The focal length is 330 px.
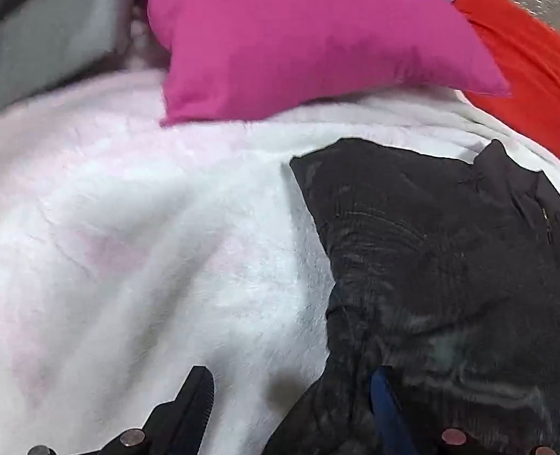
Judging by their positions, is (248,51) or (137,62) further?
(137,62)

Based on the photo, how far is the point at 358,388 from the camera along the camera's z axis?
0.121 metres

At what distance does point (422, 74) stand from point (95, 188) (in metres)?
0.305

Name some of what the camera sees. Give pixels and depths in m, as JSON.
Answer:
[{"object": "white blanket", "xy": [72, 267], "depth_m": 0.164}, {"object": "pink pillow", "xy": [301, 12], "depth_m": 0.240}, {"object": "black jacket", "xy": [479, 305], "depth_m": 0.140}]

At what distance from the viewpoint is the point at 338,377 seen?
0.416 ft

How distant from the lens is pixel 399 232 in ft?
0.580

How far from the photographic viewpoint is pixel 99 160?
0.222 m

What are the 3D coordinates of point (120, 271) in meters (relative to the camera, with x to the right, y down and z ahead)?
(-0.087, 0.021, 0.167)

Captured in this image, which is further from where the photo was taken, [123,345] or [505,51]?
[505,51]

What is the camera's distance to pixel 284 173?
9.43 inches

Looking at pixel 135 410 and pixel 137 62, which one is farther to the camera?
pixel 137 62

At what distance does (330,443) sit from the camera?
108mm

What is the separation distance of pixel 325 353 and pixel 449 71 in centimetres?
30.5

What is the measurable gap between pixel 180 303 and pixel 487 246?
0.637 feet

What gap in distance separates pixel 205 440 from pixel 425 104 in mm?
418

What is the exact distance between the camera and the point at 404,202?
203 millimetres

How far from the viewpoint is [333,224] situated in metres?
0.178

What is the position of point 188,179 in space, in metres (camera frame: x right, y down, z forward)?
(-0.061, -0.034, 0.219)
